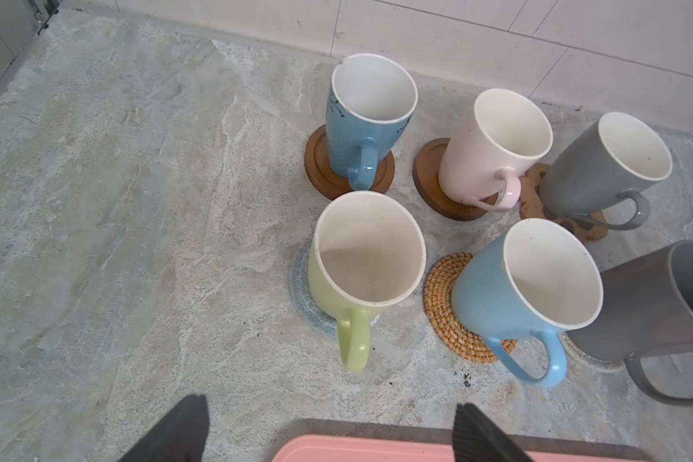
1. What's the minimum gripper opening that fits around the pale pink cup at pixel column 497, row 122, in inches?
3.0 in
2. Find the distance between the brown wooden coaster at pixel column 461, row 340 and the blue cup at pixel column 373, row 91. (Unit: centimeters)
25.3 cm
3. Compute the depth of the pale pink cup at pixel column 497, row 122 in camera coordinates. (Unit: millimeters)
347 mm
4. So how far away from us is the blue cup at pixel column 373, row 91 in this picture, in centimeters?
34.1 cm
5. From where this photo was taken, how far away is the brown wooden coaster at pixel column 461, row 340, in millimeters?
330 mm
